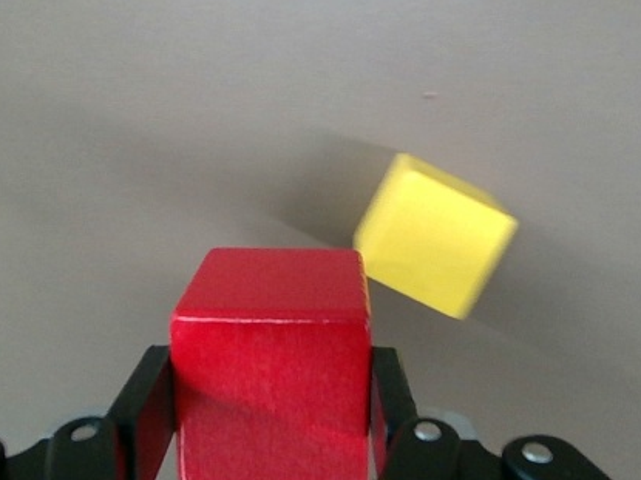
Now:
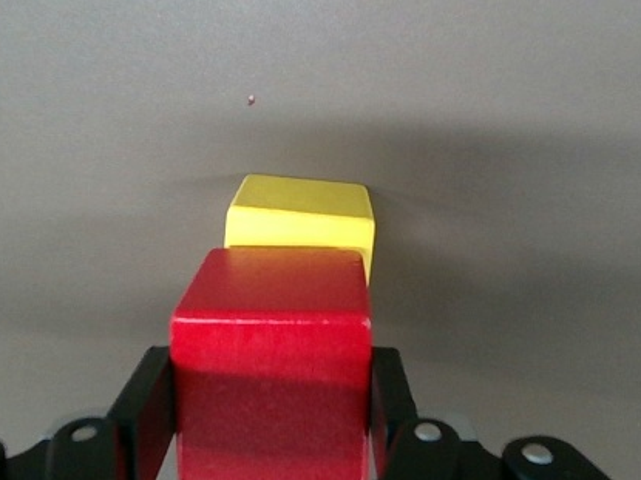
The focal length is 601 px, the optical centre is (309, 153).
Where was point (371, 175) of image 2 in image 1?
[500, 188]
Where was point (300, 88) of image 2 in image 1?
[474, 100]
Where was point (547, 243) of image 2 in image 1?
[614, 294]
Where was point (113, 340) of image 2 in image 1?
[237, 243]
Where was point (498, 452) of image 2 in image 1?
on the gripper
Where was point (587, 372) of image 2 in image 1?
[603, 410]
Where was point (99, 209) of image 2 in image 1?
[274, 134]
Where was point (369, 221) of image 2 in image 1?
[510, 220]
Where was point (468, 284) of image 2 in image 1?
[539, 304]
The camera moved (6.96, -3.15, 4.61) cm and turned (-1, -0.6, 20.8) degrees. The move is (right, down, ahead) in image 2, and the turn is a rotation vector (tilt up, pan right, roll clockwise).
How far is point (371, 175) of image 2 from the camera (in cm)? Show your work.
Same point in image 1: (500, 188)
Lens distortion: small
With the camera's turn undone = (500, 188) rotated by (1, 0.6, -20.8) degrees = (505, 106)
Disparity in x = 505 - 371 = 134 px
Pixels from centre = 505 - 309 = 196 px
Depth = (focal length * move right - pixels from centre * move ahead) / disparity = (601 * 6.96 - 196 * 4.61) / 134 = (4182.96 - 903.56) / 134 = 3279.4 / 134 = 24.5 cm
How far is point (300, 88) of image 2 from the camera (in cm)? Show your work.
Same point in image 1: (474, 100)
Lens distortion: small
With the camera's turn undone = (474, 100) rotated by (1, 0.6, -20.8) degrees = (449, 33)
Disparity in x = 449 - 300 = 149 px
Pixels from centre = 449 - 309 = 140 px
Depth = (focal length * move right - pixels from centre * move ahead) / disparity = (601 * 6.96 - 140 * 4.61) / 149 = (4182.96 - 645.4) / 149 = 3537.56 / 149 = 23.7 cm
